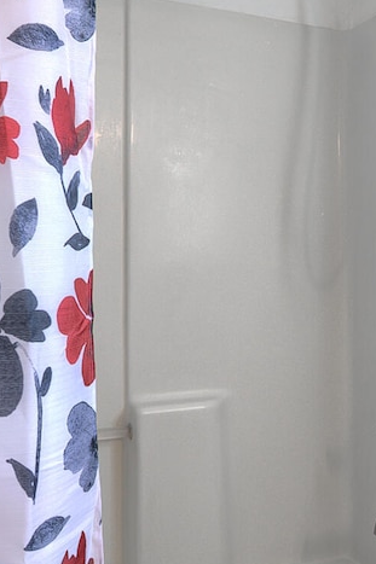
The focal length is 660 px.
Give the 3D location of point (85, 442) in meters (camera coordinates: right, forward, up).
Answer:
(-0.12, 0.85, -0.20)

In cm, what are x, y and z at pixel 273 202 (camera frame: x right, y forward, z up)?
(22, 165, 20)

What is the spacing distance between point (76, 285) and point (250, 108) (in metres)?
0.94

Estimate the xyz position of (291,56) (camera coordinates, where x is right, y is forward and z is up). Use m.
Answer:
(0.27, 1.66, 0.59)

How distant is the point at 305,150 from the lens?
5.53ft

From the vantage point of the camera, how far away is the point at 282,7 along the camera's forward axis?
1644 mm

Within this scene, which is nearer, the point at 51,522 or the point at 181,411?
the point at 51,522

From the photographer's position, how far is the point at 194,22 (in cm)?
156

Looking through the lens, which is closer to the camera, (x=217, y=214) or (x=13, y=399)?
(x=13, y=399)

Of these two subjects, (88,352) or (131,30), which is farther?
(131,30)

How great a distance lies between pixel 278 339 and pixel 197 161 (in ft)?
1.61

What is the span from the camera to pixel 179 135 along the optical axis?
1.56 meters

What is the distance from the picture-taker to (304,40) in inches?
65.6

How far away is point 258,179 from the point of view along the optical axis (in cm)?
164

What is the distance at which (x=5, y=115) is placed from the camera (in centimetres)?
77

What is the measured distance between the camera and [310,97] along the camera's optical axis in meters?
1.68

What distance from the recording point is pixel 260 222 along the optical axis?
1.64 m

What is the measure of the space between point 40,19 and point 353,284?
116cm

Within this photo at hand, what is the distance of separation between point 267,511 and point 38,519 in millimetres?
985

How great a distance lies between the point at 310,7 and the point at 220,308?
32.3 inches

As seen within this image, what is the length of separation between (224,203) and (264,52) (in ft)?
1.32
